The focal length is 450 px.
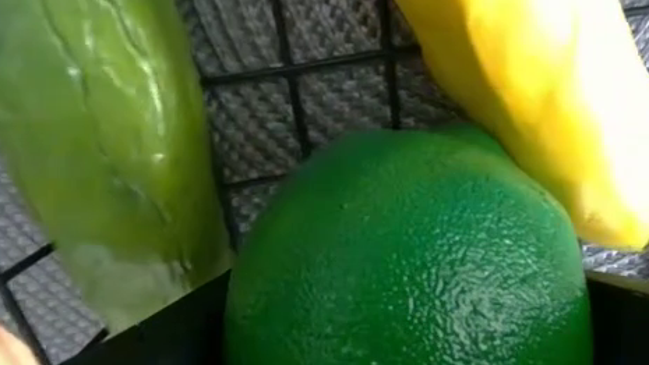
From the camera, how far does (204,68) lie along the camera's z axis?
122 millimetres

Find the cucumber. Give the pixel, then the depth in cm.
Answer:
(78,123), 9.5 cm

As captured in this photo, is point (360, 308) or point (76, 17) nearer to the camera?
point (360, 308)

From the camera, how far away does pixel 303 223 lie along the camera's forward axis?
0.073 m

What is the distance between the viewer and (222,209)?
0.127 m

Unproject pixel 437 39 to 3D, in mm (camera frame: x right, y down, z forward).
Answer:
(23, -29, 93)

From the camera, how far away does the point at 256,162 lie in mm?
131

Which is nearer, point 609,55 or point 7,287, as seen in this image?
point 609,55

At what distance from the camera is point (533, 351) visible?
6.6cm

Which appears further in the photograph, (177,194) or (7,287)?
(7,287)

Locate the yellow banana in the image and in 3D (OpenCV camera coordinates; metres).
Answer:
(526,74), at (0.038, -0.020, 0.083)

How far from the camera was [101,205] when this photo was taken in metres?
0.102

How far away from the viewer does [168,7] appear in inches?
4.08

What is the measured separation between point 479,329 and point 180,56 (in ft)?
0.279

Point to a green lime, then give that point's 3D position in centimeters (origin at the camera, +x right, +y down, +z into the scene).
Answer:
(405, 297), at (1.2, 1.7, 6.6)

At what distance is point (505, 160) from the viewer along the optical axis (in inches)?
3.28

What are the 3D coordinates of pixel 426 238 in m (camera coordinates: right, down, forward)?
(0.016, 0.009, 0.068)

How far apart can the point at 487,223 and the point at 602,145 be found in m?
0.035

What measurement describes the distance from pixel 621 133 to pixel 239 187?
96 millimetres
